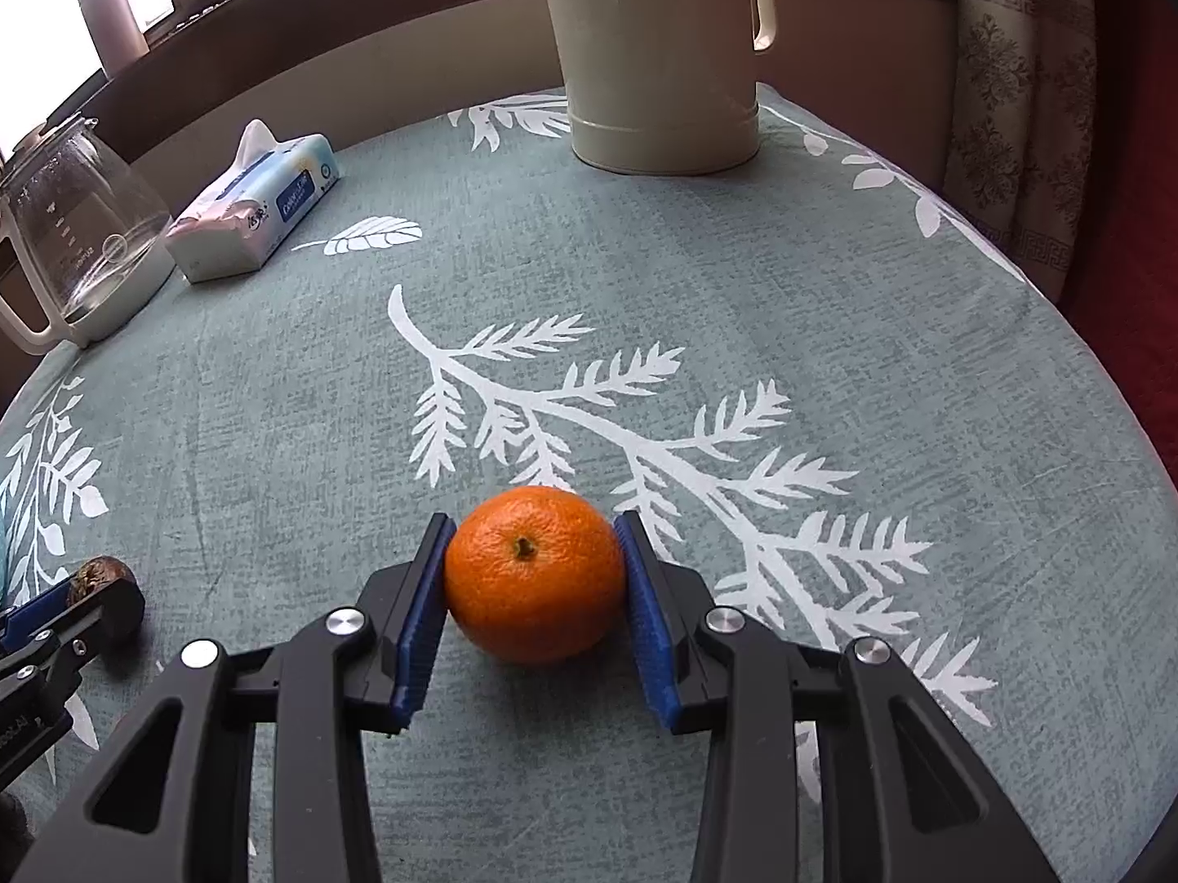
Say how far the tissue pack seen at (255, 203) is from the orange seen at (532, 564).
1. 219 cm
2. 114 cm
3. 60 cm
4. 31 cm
4. 31 cm
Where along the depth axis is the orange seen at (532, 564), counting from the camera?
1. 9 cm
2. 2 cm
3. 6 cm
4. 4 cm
1. 9 cm
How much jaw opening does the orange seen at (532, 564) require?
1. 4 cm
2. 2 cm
1. 4 cm
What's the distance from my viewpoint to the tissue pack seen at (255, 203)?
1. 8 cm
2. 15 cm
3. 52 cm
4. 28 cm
4. 28 cm
